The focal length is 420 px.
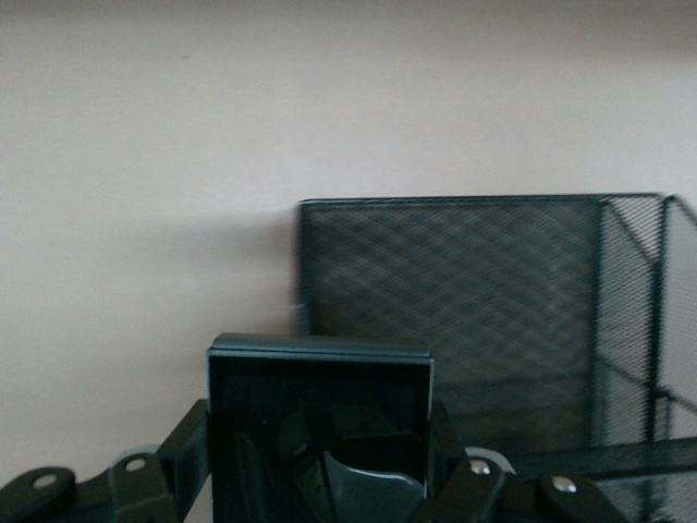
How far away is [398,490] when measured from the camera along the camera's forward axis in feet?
0.456

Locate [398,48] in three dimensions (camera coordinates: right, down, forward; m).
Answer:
(0.035, -0.163, 0.318)

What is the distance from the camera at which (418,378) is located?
0.135 meters

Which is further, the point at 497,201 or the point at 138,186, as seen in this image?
the point at 497,201

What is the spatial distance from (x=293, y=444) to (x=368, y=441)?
0.025 m

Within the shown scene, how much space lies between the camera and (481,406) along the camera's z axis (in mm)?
351

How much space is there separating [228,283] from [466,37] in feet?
0.863

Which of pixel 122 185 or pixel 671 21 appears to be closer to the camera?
pixel 122 185

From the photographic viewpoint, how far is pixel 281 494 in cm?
14.0

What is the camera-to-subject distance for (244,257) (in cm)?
31.9

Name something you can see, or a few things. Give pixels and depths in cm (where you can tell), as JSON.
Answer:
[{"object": "black mesh organizer", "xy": [459, 294]}, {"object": "black phone", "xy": [320, 377], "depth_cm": 13.7}]

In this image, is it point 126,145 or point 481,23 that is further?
point 481,23

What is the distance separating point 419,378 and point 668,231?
240 mm

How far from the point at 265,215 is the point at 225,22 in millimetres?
141

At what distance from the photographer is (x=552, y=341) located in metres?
0.352

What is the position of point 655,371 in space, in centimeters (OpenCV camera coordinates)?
(21.0, 7.5, 28.9)

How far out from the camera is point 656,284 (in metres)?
0.285

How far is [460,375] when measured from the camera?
1.138 ft
